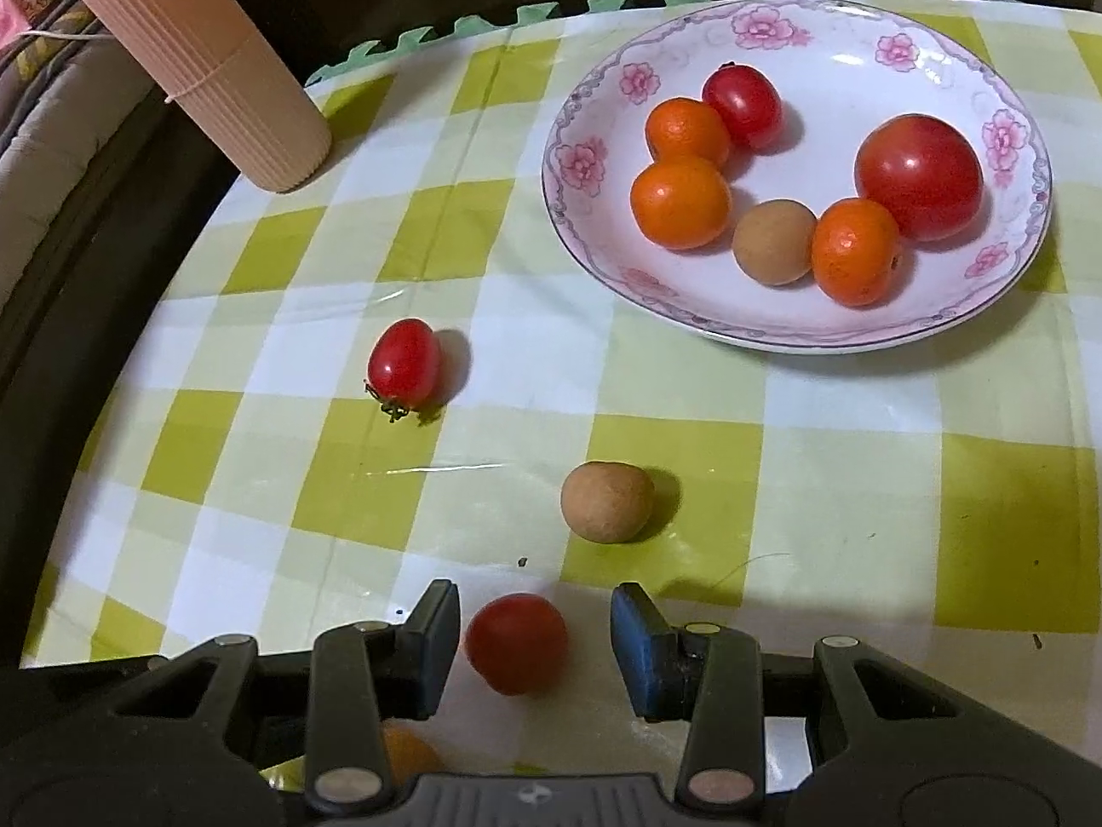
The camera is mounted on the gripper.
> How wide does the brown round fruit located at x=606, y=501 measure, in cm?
around 2.7 cm
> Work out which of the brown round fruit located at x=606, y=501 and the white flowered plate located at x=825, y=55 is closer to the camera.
the brown round fruit
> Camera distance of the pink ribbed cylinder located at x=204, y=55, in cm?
around 23.9 cm
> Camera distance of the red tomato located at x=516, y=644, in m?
around 0.157 m
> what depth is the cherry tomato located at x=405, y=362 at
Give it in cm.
around 22.1 cm
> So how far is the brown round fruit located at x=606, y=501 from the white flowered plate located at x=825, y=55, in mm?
around 214 mm
